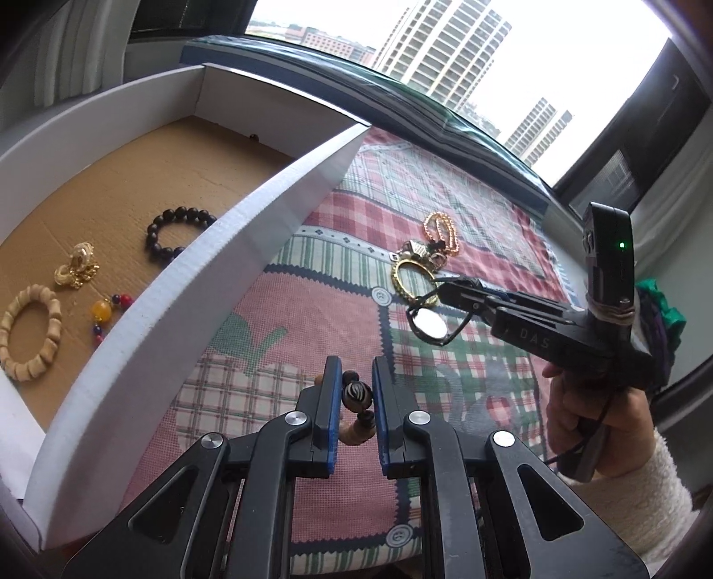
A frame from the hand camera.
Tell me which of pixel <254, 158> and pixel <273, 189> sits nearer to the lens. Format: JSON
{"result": "pixel <273, 189>"}
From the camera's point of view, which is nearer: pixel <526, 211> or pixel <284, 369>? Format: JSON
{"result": "pixel <284, 369>"}
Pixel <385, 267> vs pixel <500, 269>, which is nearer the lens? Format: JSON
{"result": "pixel <385, 267>"}
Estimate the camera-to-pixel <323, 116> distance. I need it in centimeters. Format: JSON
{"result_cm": 31.3}
